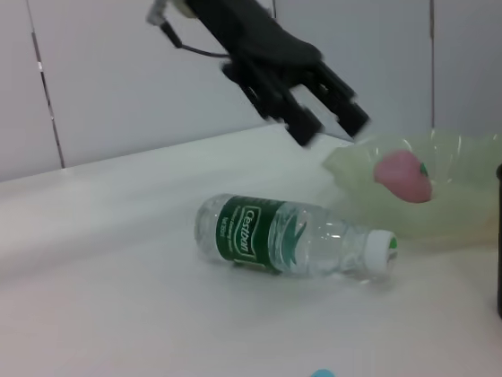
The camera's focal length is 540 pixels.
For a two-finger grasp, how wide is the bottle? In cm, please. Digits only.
6.1
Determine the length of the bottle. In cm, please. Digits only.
18.0
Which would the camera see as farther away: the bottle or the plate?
plate
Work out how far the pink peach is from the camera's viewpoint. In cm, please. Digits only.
56.8
